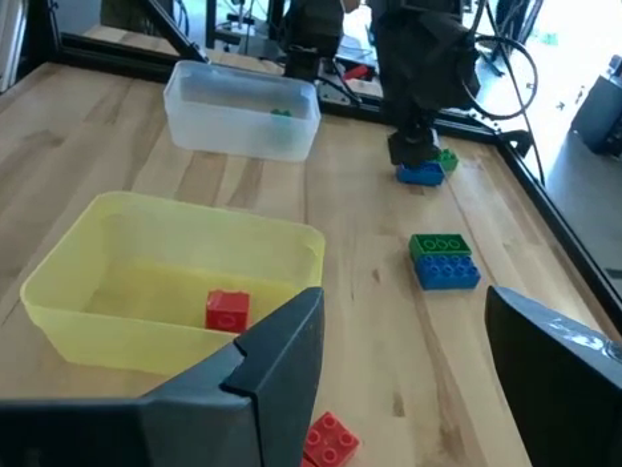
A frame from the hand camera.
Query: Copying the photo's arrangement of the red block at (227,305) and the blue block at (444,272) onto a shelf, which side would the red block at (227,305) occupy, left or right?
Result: left
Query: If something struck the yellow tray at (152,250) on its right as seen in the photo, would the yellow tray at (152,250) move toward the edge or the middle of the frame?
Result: the edge
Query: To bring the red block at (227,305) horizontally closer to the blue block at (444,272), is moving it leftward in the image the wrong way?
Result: yes
